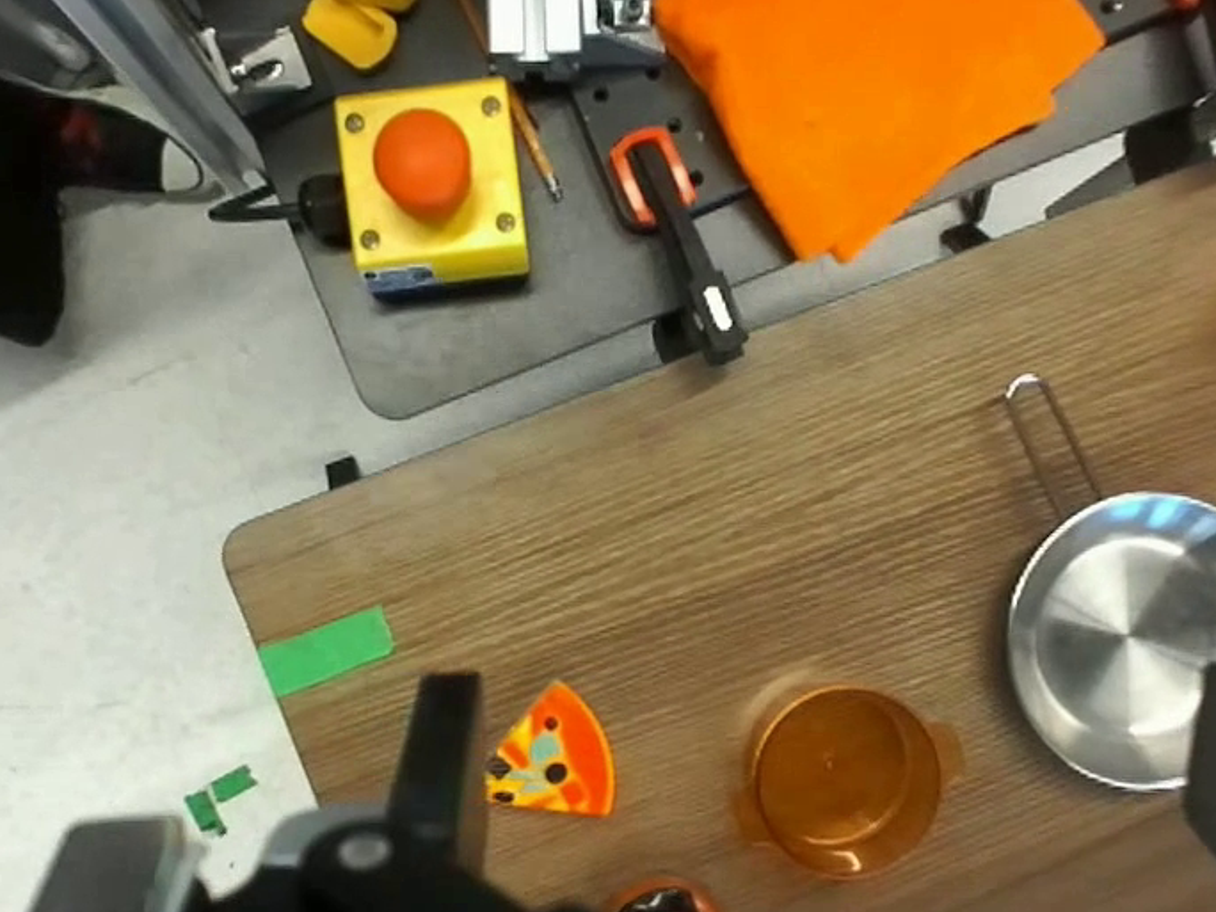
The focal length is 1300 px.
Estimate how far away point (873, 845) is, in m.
0.615
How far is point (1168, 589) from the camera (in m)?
0.613
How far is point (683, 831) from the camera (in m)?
0.617
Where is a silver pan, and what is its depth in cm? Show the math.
Location: (1151, 591)
Edges: (1022, 706), (1174, 495)
Size in pixels = sqrt((1174 - 1022)**2 + (706 - 495)**2) = 260 px
Physical size ~ 11.9 cm
Distance from the camera = focal length * physical size / size in pixels = 1300 * 11.9 / 260 = 59.5 cm
